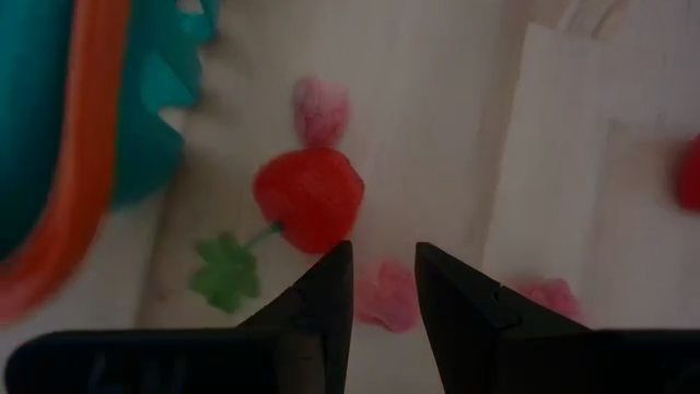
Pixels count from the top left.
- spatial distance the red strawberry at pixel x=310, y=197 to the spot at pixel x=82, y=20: 7.7 centimeters.
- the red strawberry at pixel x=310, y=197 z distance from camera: 12.0 centimeters.
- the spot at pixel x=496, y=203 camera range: 15.5 centimeters.
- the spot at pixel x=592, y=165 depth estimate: 16.0 centimeters.
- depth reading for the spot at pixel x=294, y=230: 12.5 centimeters.
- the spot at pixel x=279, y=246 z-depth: 14.6 centimeters.
